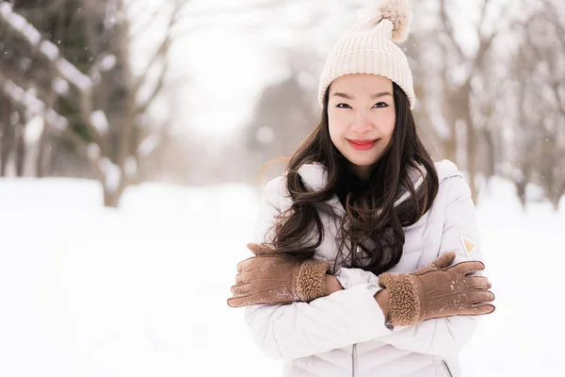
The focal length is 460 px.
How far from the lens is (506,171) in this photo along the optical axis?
1817 centimetres

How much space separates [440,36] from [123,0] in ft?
24.1

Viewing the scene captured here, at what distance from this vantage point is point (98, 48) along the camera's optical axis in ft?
34.2

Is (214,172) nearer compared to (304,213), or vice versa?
(304,213)

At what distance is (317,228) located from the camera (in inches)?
59.2

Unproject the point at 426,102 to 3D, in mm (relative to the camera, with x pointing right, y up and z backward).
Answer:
(3403, 2042, -10859)

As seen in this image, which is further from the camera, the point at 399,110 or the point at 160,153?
the point at 160,153

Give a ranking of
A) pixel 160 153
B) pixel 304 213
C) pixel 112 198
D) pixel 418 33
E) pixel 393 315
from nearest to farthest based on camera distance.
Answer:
pixel 393 315 < pixel 304 213 < pixel 112 198 < pixel 418 33 < pixel 160 153

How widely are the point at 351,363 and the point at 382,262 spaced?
1.05 feet

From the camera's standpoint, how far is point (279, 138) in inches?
1003

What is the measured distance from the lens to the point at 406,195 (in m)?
1.49

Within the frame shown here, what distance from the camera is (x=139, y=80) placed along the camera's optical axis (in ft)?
31.5

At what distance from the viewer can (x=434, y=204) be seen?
4.81ft

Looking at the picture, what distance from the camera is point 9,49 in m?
9.38

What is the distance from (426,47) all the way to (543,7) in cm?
315

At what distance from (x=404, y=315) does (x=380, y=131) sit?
590 millimetres

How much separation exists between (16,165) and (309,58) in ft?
31.0

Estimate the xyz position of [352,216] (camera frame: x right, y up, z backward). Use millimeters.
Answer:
(224, -89, -1462)

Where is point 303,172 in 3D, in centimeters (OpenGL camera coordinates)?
(7, 5, -160)

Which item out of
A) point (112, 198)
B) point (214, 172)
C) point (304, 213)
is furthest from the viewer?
point (214, 172)

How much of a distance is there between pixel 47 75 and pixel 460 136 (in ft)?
35.5

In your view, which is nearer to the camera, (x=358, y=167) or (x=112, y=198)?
(x=358, y=167)

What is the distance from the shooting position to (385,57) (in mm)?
1509
